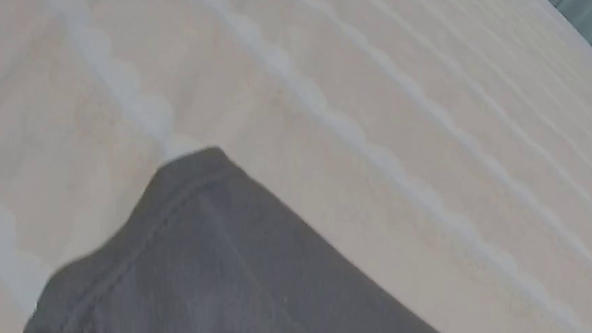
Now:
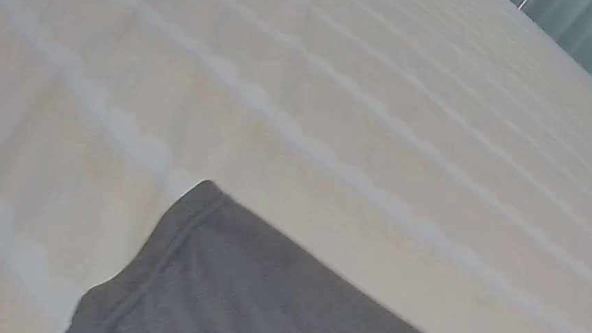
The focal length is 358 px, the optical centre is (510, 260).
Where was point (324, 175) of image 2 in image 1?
[349, 151]
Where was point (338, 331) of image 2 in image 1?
[353, 331]
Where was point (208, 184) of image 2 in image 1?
[213, 151]
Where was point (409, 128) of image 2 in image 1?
[444, 111]
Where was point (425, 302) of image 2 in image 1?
[453, 302]
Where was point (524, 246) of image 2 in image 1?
[559, 249]
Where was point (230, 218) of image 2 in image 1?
[237, 188]
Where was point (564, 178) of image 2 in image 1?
out of view
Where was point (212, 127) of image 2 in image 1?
[228, 86]
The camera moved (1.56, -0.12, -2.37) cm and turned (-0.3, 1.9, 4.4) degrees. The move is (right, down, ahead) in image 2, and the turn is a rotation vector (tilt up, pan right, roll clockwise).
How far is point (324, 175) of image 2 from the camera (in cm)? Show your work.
Same point in image 1: (349, 151)
Lens distortion: too large to triangulate
Depth ≈ 19.4 cm
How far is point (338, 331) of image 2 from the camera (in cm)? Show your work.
Same point in image 1: (353, 331)
Lens distortion: too large to triangulate
Depth ≈ 14.8 cm
